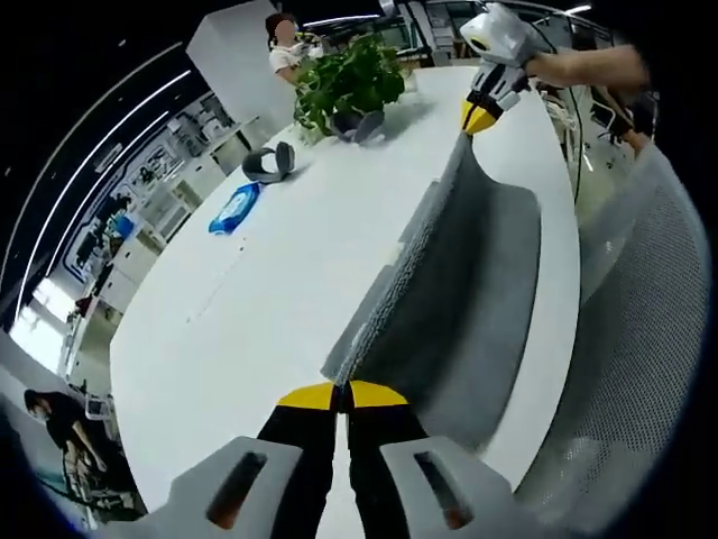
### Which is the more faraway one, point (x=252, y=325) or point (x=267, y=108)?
Point (x=267, y=108)

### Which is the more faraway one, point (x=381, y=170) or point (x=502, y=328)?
Point (x=381, y=170)

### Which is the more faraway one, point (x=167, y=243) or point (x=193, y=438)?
Point (x=167, y=243)

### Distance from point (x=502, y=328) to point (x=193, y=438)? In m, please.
Around 0.467 metres

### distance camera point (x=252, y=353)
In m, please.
Around 0.312 metres

